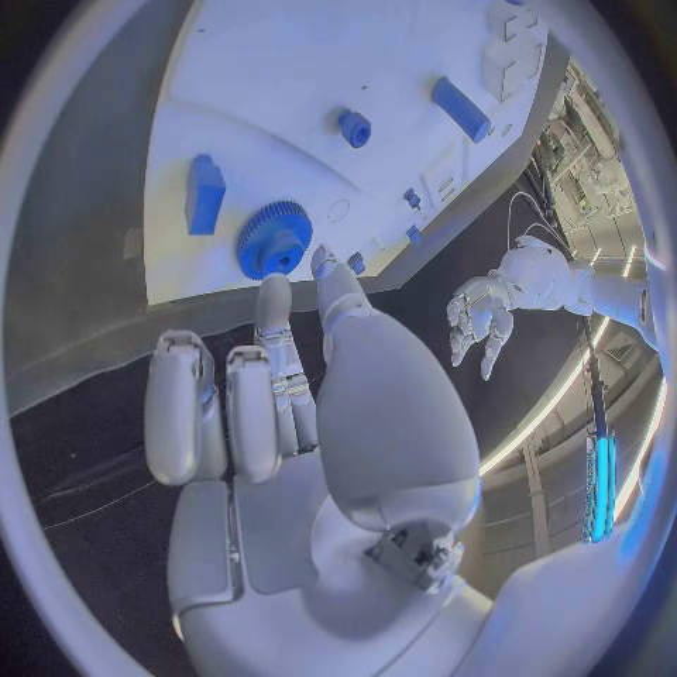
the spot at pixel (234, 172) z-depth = 77 millimeters
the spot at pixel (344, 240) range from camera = 203 millimeters
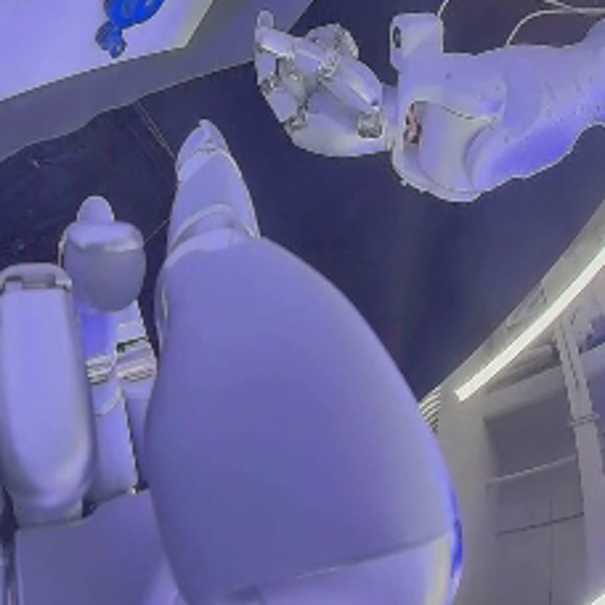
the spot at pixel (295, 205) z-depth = 1070 millimeters
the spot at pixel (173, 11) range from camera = 290 millimeters
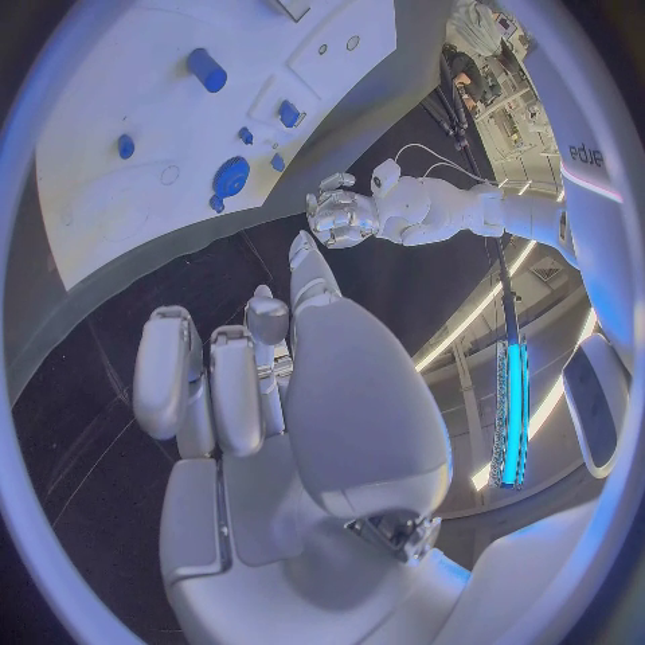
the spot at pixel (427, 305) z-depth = 1055 millimeters
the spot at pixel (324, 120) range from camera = 261 millimeters
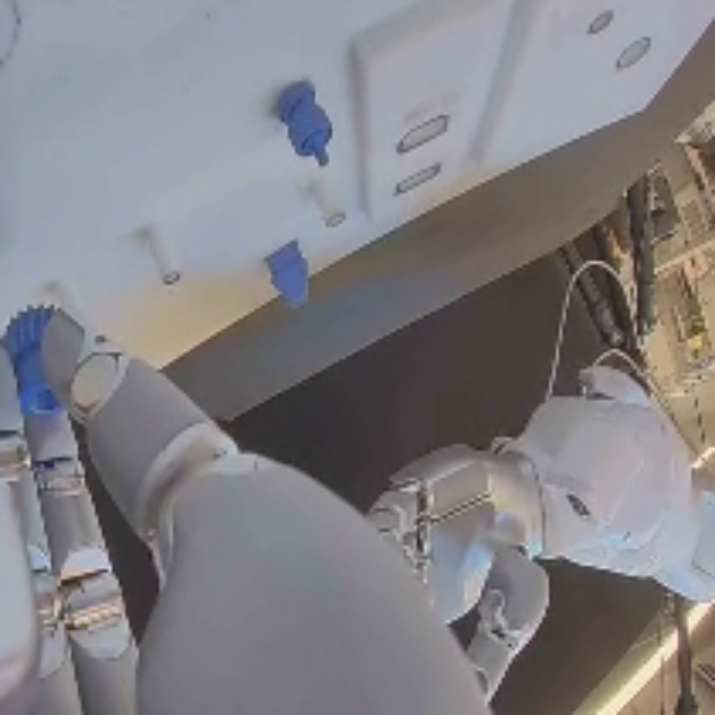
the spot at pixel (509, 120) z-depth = 224 millimeters
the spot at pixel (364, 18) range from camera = 131 millimeters
